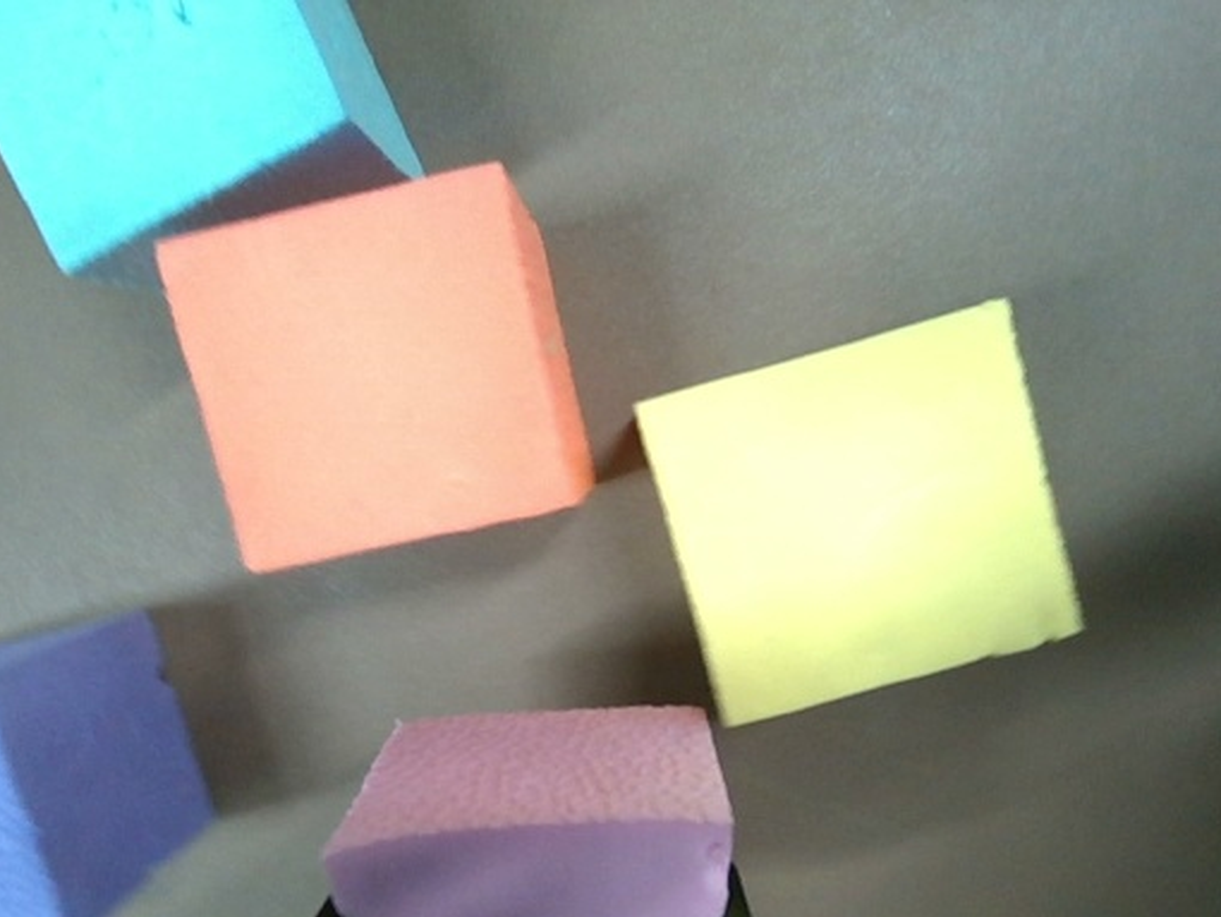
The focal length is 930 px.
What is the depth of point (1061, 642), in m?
0.22
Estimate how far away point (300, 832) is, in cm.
24.1
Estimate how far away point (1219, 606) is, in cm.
21.4
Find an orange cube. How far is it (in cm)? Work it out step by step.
Pixel: (372, 336)
Endpoints: (338, 199), (417, 537)
Apparent size = √((417 - 338)² + (537 - 199)²) = 347 px
True size ≈ 5.8 cm
Depth = focal length · true size / apparent size = 930 · 5.8 / 347 = 15.5 cm
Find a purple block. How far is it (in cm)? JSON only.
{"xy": [10, 784], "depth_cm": 17.9}
